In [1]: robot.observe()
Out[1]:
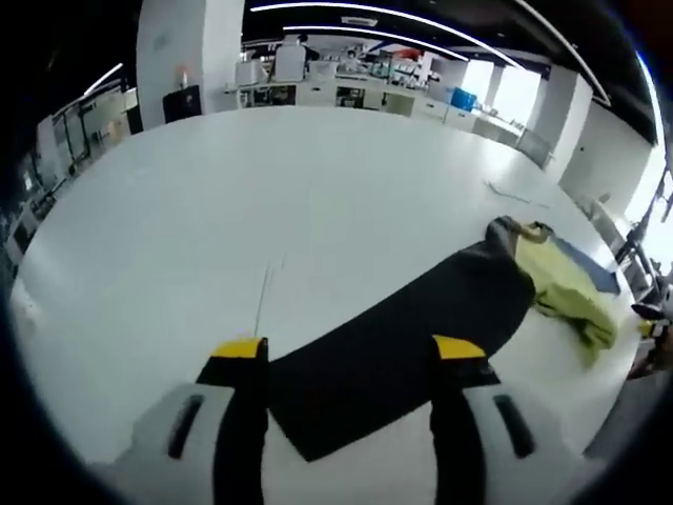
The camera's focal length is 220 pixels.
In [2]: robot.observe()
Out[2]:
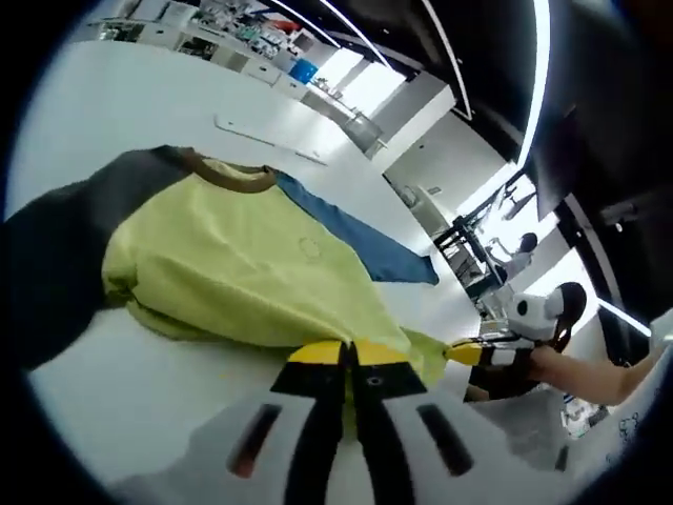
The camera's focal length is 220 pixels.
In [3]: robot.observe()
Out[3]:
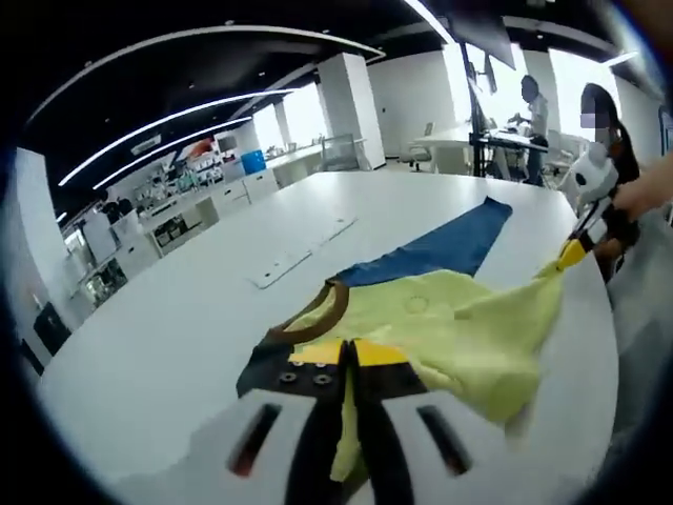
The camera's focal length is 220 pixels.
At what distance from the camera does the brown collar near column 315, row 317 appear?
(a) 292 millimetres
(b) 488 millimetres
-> a
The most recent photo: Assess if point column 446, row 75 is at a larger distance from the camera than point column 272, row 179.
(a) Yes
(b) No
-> a
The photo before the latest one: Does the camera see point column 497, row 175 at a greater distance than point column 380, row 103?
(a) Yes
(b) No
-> b
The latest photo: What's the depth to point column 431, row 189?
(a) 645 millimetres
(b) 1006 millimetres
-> a
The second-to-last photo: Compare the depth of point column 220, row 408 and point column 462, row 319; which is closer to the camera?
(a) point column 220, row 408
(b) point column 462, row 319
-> a
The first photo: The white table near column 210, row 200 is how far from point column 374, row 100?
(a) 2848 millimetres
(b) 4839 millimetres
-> b
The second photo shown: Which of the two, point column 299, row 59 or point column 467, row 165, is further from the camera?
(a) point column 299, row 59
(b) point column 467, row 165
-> b
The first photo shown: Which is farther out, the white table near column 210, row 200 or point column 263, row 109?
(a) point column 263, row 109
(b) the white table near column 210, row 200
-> a
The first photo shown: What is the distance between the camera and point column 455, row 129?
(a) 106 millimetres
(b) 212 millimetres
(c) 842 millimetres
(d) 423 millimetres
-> c
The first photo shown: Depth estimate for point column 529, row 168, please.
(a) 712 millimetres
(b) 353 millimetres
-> a
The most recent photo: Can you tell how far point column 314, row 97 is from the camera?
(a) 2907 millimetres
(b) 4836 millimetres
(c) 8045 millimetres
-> b
